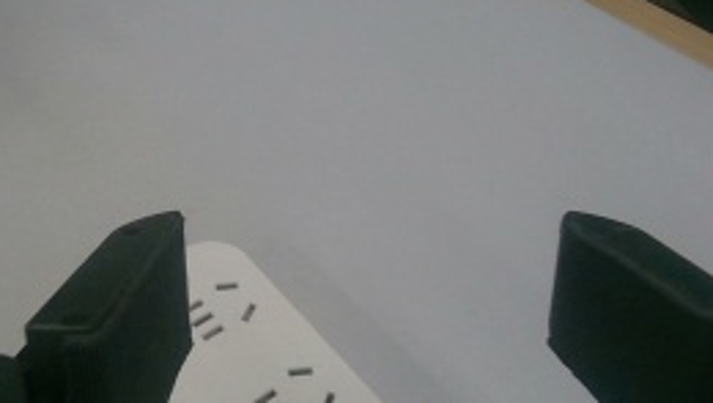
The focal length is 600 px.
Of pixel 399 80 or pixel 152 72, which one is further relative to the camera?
pixel 399 80

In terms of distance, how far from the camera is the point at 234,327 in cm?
19.8

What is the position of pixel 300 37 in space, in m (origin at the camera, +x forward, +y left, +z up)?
(0.389, 0.037, 0.107)

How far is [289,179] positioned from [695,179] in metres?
0.228

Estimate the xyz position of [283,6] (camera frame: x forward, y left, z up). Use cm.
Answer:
(41.4, 5.1, 13.5)

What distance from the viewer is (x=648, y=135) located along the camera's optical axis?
1.219ft

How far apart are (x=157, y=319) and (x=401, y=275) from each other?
0.624 feet

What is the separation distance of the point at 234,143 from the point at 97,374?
0.821 feet

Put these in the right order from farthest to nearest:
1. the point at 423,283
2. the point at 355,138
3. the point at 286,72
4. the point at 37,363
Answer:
1. the point at 286,72
2. the point at 355,138
3. the point at 423,283
4. the point at 37,363

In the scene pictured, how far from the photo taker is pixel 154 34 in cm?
36.5

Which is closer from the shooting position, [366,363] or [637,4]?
[366,363]

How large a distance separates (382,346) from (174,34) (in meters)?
0.243

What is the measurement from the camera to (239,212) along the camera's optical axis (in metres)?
0.276

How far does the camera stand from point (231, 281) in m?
0.211

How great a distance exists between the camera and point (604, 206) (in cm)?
32.0

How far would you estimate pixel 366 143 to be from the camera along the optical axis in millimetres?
325

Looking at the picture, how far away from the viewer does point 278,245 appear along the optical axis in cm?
26.6

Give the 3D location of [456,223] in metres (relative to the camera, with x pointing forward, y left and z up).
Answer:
(0.294, -0.048, -0.011)

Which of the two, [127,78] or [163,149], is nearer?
[163,149]

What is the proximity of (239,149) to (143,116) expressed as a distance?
0.186 ft

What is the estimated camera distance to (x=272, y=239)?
268mm

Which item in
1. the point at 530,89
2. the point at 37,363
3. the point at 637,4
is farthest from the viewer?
the point at 637,4

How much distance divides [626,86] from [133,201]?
321 mm
